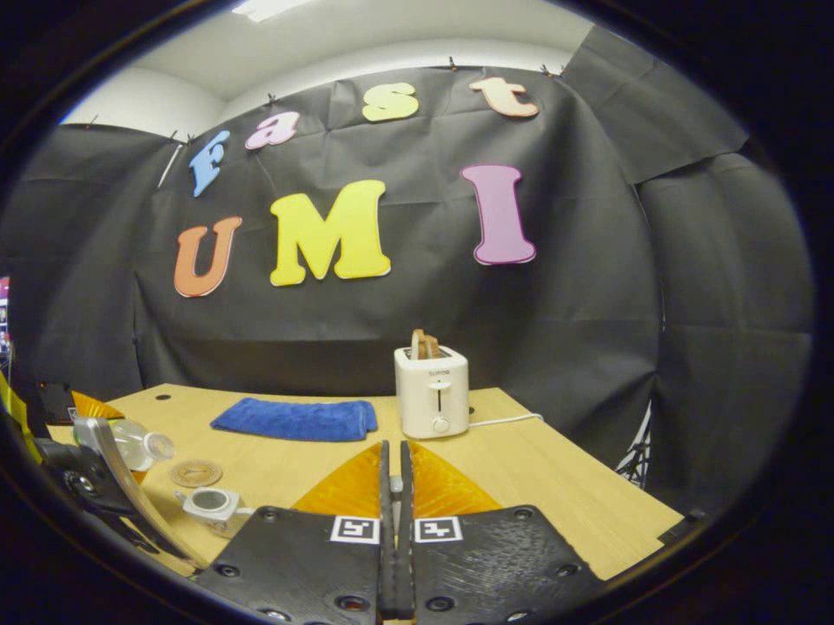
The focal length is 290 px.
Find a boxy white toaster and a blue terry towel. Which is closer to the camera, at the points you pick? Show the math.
Boxy white toaster: pixel (432, 378), depth ~ 49.1 cm
Blue terry towel: pixel (301, 422), depth ~ 58.8 cm
Compare the depths: 49.1 < 58.8
Closer to the camera: boxy white toaster
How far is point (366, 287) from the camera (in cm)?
74.4
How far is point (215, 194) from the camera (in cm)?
81.3
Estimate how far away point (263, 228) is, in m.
0.790
